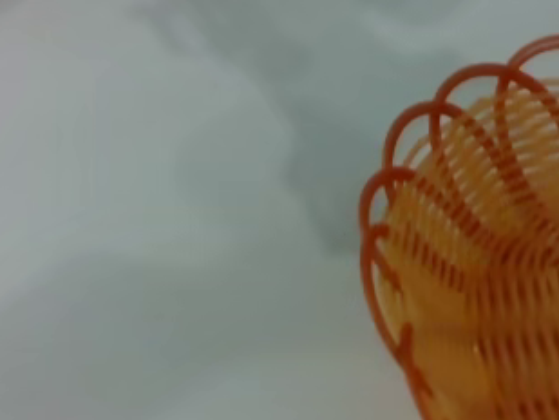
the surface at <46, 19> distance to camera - 0.497m.
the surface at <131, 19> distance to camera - 0.486m.
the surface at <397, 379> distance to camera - 0.319m.
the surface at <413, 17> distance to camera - 0.454m.
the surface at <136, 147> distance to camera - 0.421m.
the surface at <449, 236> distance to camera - 0.311m.
